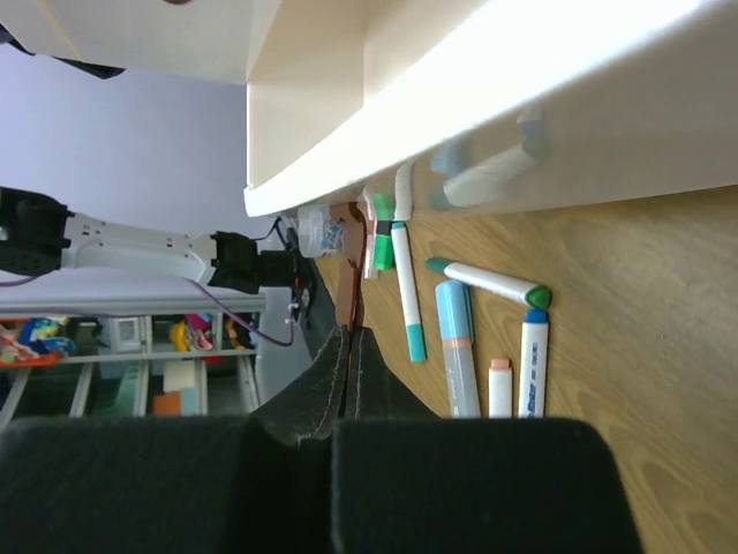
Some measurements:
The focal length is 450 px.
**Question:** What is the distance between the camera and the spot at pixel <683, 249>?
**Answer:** The camera sees the spot at pixel <683, 249> at a depth of 18 cm.

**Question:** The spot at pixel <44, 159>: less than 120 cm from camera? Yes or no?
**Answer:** yes

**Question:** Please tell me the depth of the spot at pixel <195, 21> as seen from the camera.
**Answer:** The estimated depth of the spot at pixel <195, 21> from the camera is 17 cm.

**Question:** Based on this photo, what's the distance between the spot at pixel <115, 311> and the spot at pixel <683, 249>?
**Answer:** The spot at pixel <115, 311> and the spot at pixel <683, 249> sit about 102 cm from each other.

